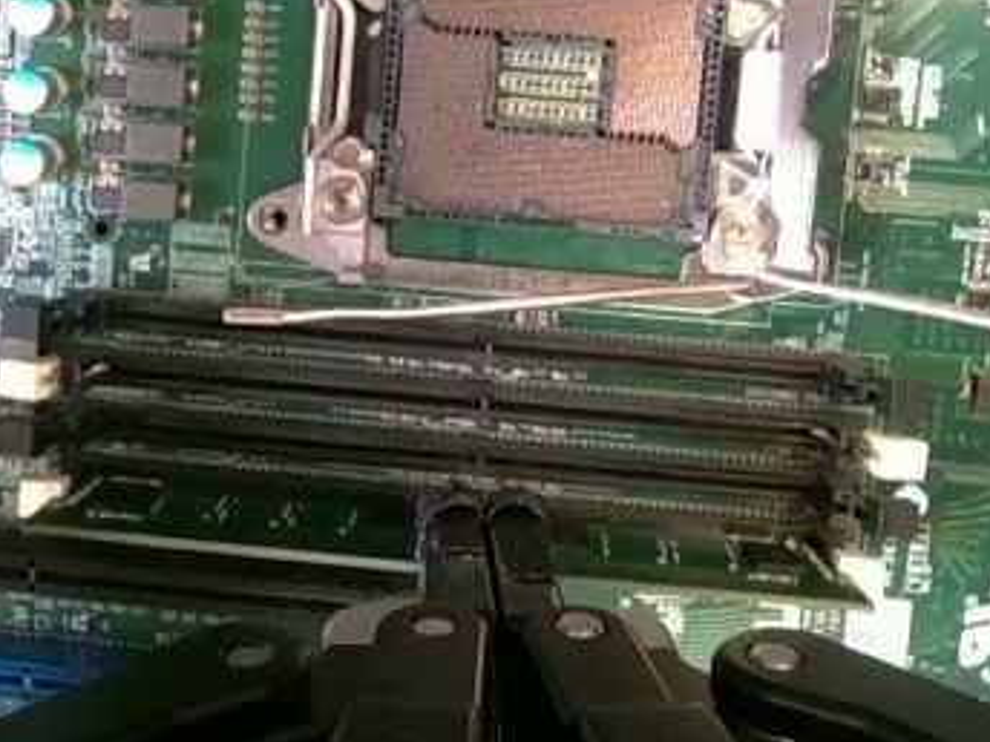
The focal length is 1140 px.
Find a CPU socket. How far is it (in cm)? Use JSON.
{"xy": [516, 84], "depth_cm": 20.0}
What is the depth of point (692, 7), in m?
0.196
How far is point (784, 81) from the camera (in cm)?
19.0
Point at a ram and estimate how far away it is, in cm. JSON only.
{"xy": [205, 504], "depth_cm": 19.4}
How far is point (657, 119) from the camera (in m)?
0.198
